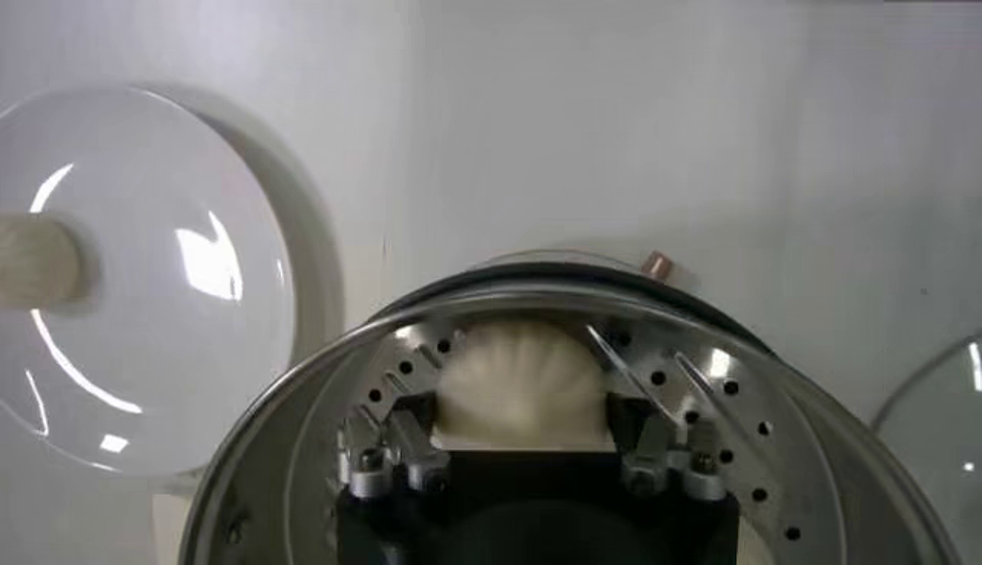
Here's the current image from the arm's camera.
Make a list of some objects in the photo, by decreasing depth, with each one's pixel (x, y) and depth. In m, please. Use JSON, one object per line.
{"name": "white plate", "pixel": [186, 313], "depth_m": 0.424}
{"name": "metal steamer pot", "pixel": [806, 476], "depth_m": 0.231}

